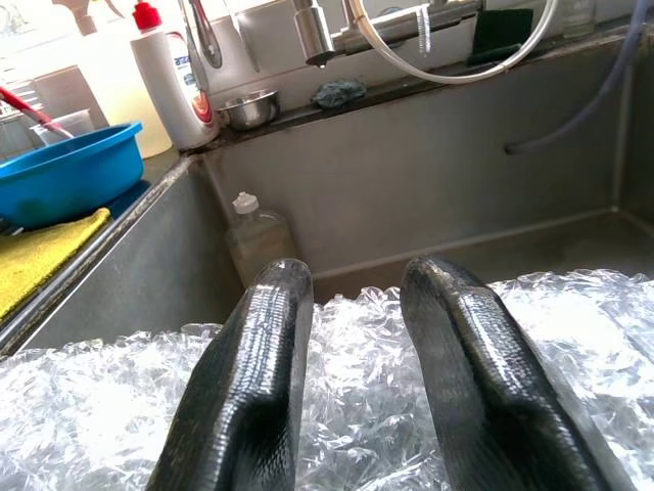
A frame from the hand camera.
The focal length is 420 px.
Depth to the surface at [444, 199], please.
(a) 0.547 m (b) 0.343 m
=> a
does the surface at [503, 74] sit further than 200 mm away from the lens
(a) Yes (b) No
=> a
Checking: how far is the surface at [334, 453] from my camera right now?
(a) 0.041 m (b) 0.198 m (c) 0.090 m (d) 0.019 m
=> c
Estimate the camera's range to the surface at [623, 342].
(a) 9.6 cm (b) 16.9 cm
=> a
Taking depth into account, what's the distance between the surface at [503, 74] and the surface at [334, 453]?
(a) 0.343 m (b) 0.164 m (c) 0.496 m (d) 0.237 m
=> c
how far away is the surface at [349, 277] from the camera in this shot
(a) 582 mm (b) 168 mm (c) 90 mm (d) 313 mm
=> a
